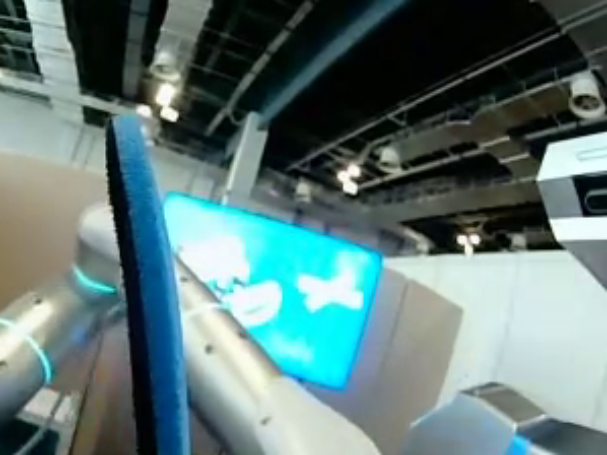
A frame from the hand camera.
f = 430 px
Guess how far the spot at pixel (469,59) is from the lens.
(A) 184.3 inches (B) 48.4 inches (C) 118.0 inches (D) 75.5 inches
A

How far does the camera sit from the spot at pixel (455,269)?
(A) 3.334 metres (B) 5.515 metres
A

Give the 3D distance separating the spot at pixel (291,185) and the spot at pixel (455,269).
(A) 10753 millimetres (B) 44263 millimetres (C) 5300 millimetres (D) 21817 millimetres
C

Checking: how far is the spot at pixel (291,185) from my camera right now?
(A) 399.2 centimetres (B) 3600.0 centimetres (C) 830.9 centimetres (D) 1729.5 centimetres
C

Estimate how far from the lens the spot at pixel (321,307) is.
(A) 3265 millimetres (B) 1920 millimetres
B

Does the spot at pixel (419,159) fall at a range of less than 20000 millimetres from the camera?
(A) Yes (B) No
A

